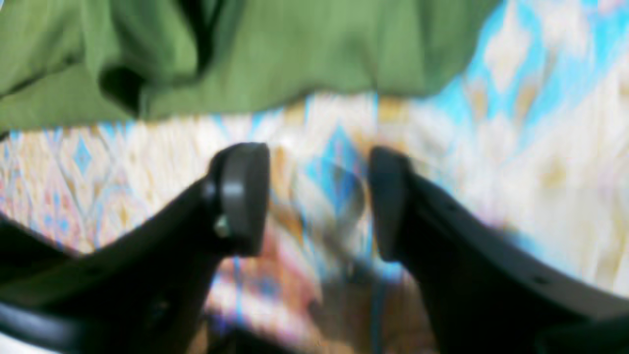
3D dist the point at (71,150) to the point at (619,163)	333 millimeters
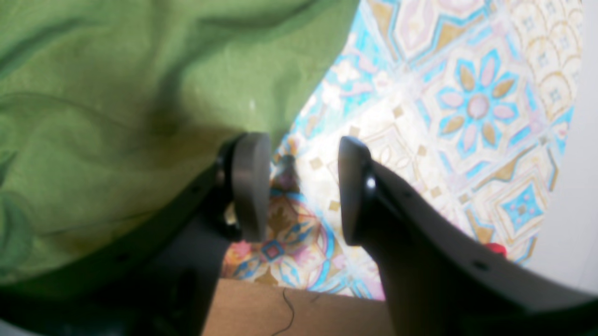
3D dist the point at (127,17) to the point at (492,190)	271 millimeters
